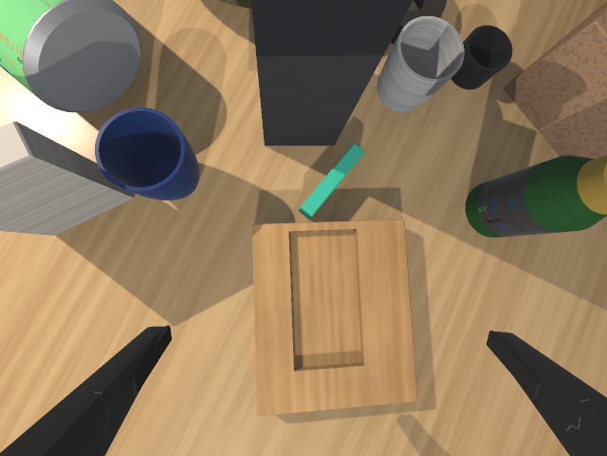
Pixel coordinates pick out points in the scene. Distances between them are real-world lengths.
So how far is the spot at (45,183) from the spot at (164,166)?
7.7 centimeters
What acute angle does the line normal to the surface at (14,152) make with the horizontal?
90 degrees
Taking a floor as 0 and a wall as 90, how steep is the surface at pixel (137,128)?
88 degrees
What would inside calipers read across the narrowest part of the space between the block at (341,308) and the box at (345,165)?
0.4 centimeters
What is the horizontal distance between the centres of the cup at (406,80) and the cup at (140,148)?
18.8 centimeters
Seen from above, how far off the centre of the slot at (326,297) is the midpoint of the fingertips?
1.6 centimeters
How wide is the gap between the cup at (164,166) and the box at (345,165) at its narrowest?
7.1 centimeters
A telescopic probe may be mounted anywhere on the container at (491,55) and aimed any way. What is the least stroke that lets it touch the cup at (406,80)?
2.2 centimeters
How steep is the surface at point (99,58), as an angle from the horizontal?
90 degrees
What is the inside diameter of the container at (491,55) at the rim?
3.3 centimeters
